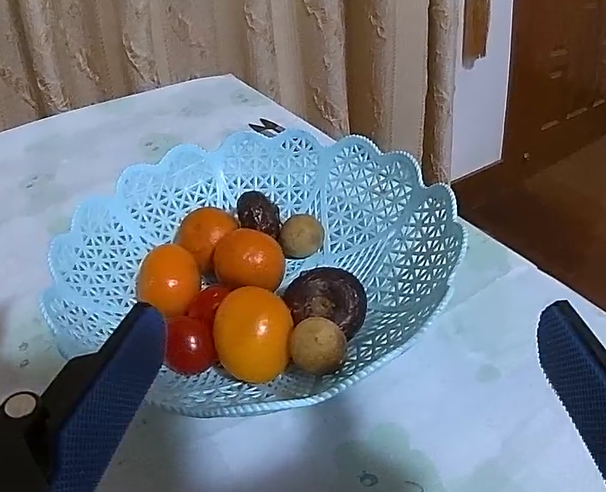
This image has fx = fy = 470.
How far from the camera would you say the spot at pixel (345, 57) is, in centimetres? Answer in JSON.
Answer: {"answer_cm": 91.2}
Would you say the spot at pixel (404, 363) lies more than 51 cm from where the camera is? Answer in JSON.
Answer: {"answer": false}
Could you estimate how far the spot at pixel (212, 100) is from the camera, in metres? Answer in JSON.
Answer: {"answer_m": 0.528}
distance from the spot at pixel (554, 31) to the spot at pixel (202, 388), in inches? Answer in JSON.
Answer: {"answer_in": 64.7}
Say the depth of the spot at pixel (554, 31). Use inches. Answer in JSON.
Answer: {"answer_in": 51.7}
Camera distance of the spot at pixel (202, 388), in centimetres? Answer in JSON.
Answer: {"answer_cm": 20.6}
